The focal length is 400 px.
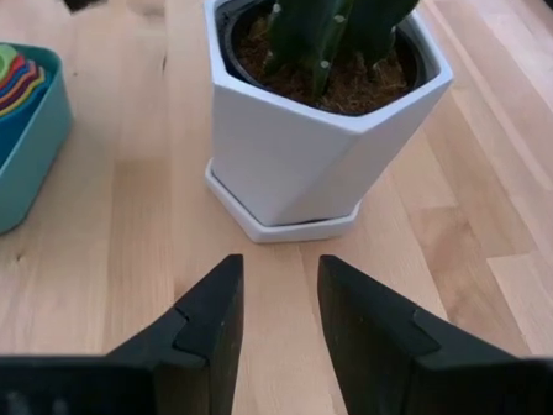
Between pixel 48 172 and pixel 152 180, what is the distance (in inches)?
3.43

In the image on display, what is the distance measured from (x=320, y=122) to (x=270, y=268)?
0.450ft

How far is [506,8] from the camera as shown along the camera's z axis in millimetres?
512

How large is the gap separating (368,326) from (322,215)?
0.696 feet

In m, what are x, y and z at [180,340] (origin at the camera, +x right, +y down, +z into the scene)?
(-0.014, 0.020, 0.060)

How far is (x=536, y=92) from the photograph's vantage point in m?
0.430

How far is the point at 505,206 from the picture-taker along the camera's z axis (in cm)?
34.6

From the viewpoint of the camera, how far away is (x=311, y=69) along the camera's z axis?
0.213 meters

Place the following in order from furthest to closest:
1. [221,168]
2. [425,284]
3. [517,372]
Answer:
[425,284] > [221,168] > [517,372]

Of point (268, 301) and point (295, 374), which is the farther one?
point (268, 301)

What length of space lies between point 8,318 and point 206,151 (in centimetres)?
19.3

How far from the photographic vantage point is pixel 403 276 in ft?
0.993

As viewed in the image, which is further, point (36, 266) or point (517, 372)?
point (36, 266)

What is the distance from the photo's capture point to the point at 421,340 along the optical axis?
6.4 cm

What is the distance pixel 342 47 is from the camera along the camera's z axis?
8.35 inches

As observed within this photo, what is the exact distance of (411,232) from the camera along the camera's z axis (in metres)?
0.323

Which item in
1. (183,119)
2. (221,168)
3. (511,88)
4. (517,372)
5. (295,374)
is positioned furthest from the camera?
(511,88)

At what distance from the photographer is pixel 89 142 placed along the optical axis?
1.108 feet

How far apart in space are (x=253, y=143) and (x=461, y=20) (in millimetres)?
404

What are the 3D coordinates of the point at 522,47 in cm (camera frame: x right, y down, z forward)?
(28.1, -18.3, 47.0)

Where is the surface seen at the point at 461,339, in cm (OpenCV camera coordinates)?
(2.9, 2.1, 6.5)

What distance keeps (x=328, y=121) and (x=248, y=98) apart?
0.040m

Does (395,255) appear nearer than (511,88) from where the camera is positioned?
Yes
